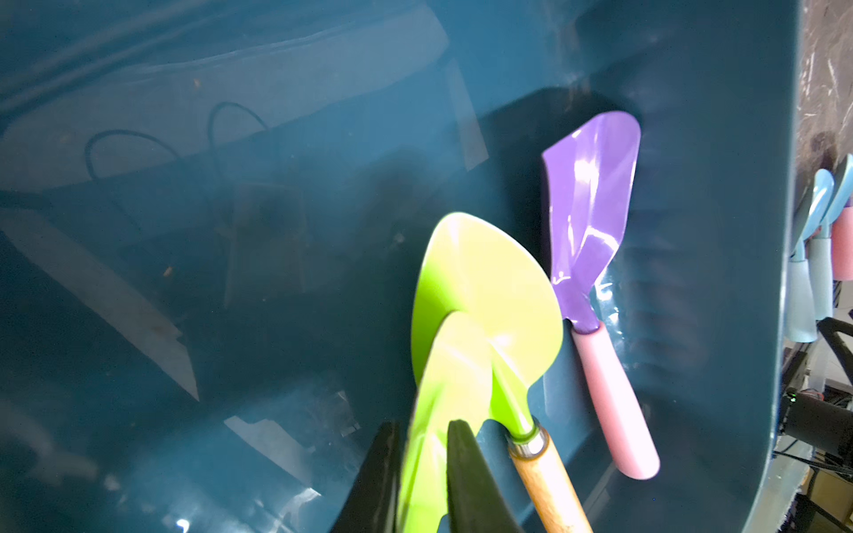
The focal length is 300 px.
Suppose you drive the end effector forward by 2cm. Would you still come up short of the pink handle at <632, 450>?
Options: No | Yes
Yes
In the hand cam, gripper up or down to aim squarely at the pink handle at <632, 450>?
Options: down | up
down
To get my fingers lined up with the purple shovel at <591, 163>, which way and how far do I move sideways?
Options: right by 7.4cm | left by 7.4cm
right by 7.4cm
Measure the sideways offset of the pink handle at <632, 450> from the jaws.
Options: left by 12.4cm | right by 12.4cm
right by 12.4cm
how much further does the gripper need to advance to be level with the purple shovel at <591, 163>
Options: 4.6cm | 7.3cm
7.3cm
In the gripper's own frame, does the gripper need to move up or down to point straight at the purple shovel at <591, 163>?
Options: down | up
up
